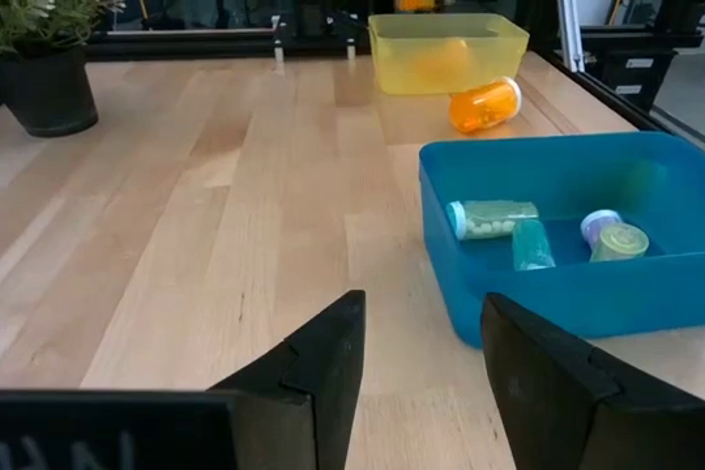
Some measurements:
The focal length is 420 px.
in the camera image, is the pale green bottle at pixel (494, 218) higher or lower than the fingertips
Higher.
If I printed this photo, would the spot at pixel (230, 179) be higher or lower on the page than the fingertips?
Higher.
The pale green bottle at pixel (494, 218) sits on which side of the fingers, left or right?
Right.
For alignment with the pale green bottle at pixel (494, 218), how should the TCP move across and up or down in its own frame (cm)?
6.4 cm to the right, 3.1 cm down.
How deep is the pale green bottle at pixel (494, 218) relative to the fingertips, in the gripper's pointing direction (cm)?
18.3 cm.
